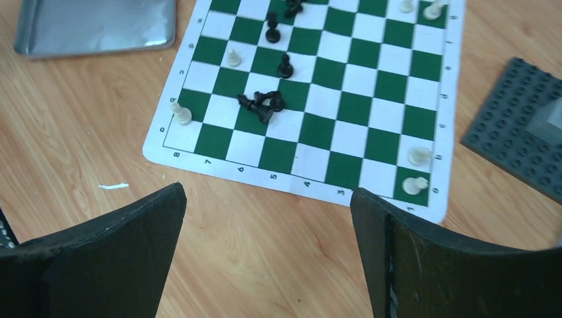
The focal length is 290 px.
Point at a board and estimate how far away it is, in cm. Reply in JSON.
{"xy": [369, 89], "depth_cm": 33.1}
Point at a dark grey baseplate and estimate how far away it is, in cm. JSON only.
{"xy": [498, 138], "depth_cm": 30.2}
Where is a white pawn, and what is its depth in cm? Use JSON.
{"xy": [182, 112], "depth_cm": 31.3}
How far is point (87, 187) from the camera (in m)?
0.31
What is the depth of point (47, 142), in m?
0.33
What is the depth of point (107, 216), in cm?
10.1
